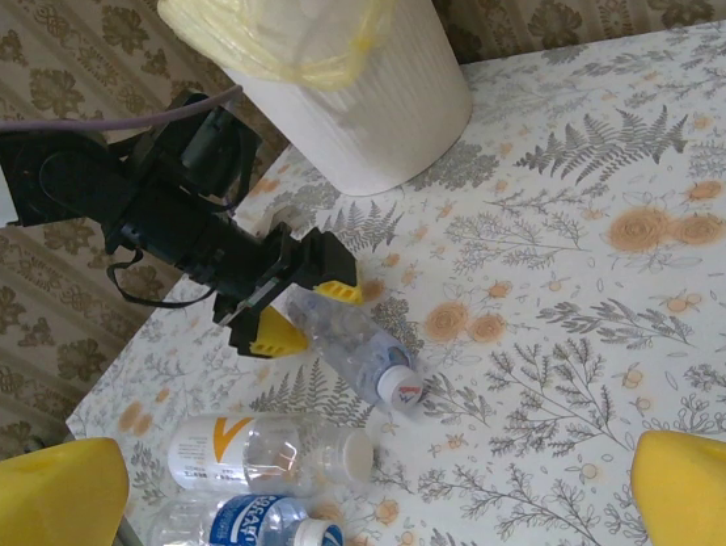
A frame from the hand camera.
| distance, fingertips to the blue-label bottle @ (244, 538) | 306 millimeters. |
| tool tip to the V-label bottle @ (264, 452) | 330 millimeters. |
